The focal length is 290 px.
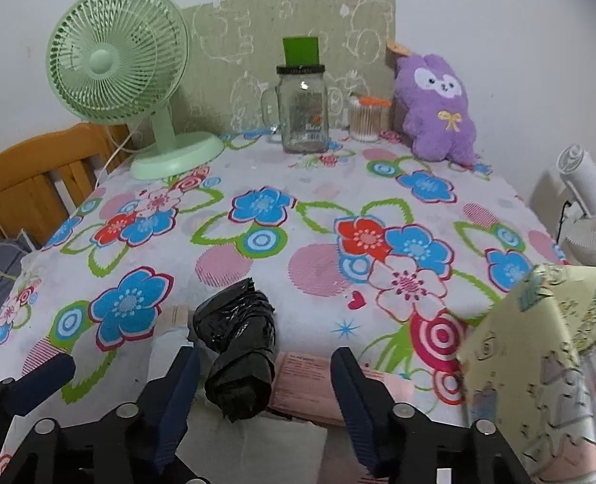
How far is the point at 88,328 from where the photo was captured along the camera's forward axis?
0.201 m

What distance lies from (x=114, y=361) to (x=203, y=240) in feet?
0.491

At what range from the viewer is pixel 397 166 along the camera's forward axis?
1.340 ft

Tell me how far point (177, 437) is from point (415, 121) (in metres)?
0.498

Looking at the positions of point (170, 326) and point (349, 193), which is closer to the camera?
point (170, 326)

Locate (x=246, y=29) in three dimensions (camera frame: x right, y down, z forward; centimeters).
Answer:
(-7.8, -39.9, 43.3)

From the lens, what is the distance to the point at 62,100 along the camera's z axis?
0.293 metres

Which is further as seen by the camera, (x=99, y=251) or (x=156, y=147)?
(x=156, y=147)

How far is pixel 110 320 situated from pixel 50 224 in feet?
2.414

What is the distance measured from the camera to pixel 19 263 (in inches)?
21.92

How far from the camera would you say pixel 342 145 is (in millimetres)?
476

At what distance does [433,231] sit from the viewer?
0.287 meters

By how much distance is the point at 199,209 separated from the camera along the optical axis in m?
0.335

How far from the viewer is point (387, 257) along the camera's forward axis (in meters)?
0.257

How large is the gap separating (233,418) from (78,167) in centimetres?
71.2

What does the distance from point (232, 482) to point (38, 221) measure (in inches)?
37.14

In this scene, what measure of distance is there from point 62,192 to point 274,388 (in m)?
0.810

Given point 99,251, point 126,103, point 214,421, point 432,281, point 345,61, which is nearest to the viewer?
point 214,421

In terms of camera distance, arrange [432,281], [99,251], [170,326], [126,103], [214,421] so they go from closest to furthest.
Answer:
[214,421] → [170,326] → [432,281] → [99,251] → [126,103]

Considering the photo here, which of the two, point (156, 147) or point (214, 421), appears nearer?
point (214, 421)

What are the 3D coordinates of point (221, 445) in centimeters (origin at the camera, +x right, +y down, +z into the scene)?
(-3.6, 10.1, 11.7)

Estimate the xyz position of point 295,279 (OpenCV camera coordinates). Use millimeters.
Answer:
(-2, 31, 240)

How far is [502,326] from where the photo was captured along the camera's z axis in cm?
12.0
